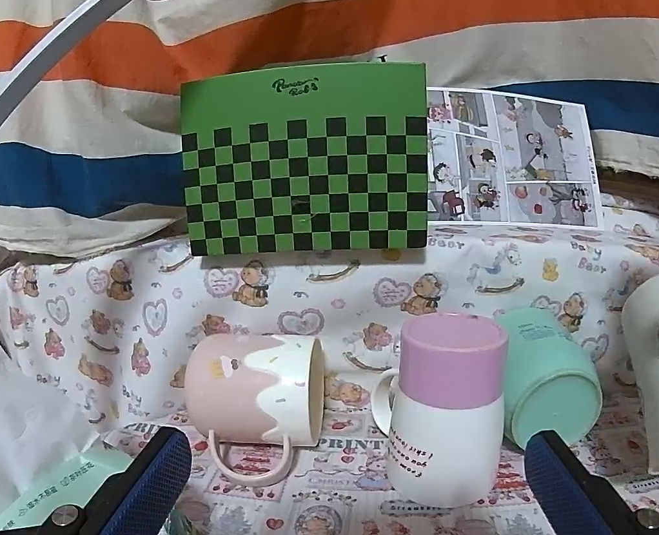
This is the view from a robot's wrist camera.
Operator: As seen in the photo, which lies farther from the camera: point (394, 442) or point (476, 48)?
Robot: point (476, 48)
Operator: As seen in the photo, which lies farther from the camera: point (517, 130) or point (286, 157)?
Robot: point (517, 130)
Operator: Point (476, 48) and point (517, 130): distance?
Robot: 10.3 cm
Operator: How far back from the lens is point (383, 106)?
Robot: 25.0 cm
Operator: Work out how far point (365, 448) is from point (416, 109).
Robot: 24.5 cm
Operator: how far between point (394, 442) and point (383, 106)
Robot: 21.8 cm
